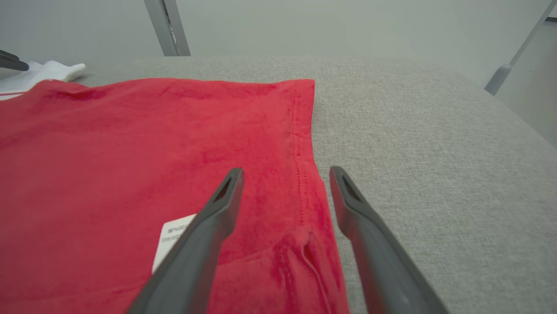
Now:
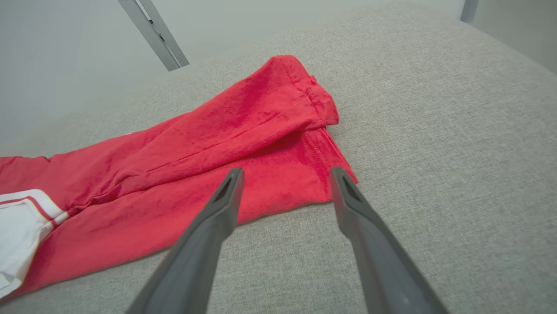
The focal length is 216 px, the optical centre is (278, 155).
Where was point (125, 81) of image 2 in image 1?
[108, 48]
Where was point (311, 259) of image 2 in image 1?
out of view
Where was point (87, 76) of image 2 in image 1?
[65, 29]
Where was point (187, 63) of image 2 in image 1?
[188, 53]
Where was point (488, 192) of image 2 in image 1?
out of view
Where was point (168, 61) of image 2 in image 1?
[165, 42]
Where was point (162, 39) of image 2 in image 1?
[166, 16]
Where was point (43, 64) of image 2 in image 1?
out of view
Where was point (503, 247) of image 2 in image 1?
out of view
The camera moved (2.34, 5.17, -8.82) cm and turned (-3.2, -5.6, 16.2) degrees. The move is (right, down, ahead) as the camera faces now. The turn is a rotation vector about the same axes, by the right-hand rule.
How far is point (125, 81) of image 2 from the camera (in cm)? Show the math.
In image 1: (108, 48)
Lens distortion: too large to triangulate
Depth ≈ 72.3 cm
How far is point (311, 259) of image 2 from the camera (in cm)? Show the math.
In image 1: out of view, so can't triangulate
Depth ≈ 15.1 cm
